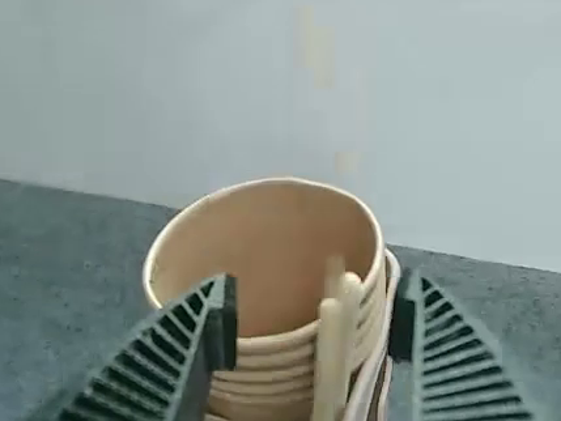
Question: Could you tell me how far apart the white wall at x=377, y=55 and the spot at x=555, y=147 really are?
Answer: Looks like 13.7 centimeters.

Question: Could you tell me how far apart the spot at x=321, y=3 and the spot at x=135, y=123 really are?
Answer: Looks like 22.8 centimeters.

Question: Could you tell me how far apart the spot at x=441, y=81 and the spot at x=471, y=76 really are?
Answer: Looks like 2.1 centimeters.

